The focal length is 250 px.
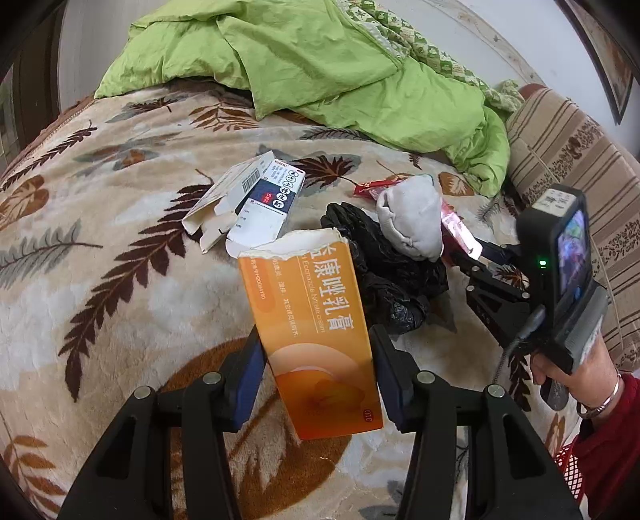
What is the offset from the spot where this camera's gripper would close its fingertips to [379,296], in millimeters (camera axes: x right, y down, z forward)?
(41, -15, 32)

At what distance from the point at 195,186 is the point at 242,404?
0.715 ft

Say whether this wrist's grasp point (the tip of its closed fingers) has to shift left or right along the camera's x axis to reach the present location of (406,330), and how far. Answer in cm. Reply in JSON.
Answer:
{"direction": "right", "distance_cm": 6.2}

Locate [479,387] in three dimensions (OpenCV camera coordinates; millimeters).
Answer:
(149, 112, 173)

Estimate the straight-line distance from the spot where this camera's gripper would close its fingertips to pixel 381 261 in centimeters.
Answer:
8.3

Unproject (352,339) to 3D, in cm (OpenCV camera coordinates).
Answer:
(1.3, 2.9, 9.5)

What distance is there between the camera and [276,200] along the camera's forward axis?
0.192 metres

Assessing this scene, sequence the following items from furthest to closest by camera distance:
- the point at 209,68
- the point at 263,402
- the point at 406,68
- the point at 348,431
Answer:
the point at 406,68
the point at 209,68
the point at 263,402
the point at 348,431

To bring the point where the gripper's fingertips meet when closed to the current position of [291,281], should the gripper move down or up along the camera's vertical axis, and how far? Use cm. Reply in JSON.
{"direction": "up", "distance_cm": 2.9}

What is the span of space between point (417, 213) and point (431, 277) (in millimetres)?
62

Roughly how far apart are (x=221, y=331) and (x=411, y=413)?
12.5cm

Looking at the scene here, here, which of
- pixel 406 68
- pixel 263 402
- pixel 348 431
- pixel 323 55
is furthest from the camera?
pixel 406 68

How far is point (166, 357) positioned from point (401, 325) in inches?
6.14

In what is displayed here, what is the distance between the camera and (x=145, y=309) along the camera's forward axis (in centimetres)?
13.5

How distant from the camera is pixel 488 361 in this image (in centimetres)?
19.4

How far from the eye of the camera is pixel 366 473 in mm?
111

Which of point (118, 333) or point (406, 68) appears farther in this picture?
point (406, 68)

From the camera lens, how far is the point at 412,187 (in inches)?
6.52

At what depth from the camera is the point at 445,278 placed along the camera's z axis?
0.628 feet

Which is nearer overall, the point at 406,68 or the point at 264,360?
the point at 264,360

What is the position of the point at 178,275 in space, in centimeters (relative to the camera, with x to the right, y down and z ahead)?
(-10.4, 0.6, 16.0)

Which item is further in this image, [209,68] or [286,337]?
[209,68]

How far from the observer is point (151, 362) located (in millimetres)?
116

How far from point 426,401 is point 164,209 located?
235 millimetres

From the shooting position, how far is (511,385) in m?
0.179

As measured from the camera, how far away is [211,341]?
0.141 m

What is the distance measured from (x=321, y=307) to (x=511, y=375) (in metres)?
0.251
